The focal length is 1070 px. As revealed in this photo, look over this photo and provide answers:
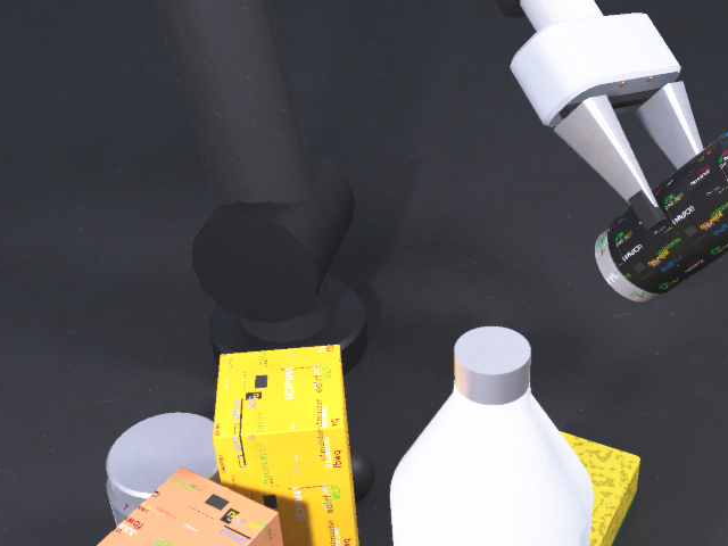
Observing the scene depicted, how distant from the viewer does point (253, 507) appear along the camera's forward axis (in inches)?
21.58

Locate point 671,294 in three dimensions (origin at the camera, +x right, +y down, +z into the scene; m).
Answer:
(0.277, 0.019, 0.953)

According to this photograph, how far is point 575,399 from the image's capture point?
847 mm

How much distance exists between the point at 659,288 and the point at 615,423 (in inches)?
4.66

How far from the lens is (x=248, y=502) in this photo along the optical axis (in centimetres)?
55.1

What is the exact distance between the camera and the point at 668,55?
793 millimetres

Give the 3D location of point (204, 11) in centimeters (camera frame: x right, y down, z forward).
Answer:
(-10.7, -17.5, 72.1)

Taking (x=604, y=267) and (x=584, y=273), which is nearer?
(x=604, y=267)

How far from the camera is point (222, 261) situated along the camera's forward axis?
0.819 m

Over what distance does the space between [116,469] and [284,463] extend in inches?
5.99

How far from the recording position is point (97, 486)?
0.805 meters

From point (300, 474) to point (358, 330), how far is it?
1.050ft

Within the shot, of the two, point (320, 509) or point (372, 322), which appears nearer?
point (320, 509)

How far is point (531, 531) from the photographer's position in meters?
0.427

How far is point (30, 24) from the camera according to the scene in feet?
5.196

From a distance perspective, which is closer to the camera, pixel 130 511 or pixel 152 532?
pixel 152 532

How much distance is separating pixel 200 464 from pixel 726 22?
1.087 meters
